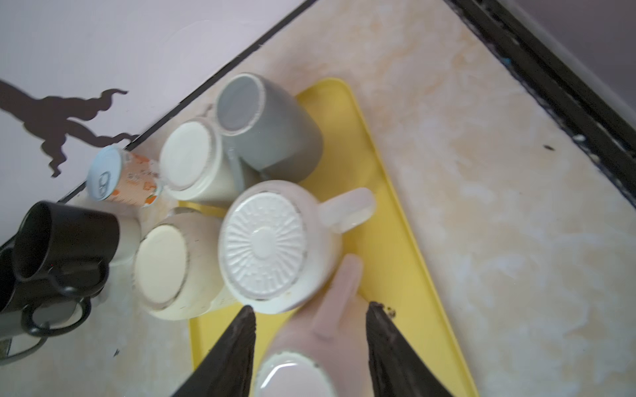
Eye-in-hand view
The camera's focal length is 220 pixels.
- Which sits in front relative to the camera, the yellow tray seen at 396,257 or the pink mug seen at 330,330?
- the pink mug
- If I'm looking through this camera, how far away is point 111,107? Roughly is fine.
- approximately 0.38 m
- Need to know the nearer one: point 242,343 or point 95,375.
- point 242,343
